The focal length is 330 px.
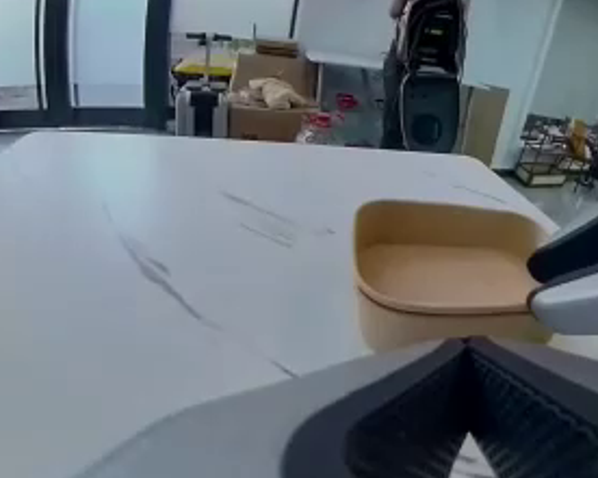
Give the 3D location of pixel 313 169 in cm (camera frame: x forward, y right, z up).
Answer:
(41.2, 1.5, 8.4)

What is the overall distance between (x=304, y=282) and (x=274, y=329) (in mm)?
47

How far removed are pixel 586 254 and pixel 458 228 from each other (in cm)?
11.7

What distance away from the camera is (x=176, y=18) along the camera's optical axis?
222.4 centimetres

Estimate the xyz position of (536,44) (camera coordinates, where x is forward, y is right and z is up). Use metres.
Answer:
(2.250, 2.166, 1.951)

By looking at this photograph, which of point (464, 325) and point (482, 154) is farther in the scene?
point (482, 154)

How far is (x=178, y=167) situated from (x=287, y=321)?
251 millimetres

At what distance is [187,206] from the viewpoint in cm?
33.2

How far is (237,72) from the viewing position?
75.06 inches

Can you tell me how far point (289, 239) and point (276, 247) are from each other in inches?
0.61

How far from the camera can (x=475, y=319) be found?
15.9cm

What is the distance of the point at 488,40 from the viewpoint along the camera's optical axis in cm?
219.6

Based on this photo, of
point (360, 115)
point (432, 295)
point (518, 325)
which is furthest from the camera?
point (360, 115)

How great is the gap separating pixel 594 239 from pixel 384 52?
257.7 centimetres

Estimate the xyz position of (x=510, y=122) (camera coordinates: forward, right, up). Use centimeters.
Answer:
(273.2, 209.6, 121.2)

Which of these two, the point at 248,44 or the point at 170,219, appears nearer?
the point at 170,219

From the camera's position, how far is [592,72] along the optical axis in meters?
2.51

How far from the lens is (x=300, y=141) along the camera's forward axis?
5.345 ft

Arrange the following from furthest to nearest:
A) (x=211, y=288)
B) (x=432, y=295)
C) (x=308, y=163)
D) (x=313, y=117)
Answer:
(x=313, y=117), (x=308, y=163), (x=211, y=288), (x=432, y=295)

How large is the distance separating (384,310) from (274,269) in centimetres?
11.5

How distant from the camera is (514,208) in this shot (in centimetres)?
35.6

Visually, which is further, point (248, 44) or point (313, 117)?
point (248, 44)

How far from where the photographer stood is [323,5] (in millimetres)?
2060
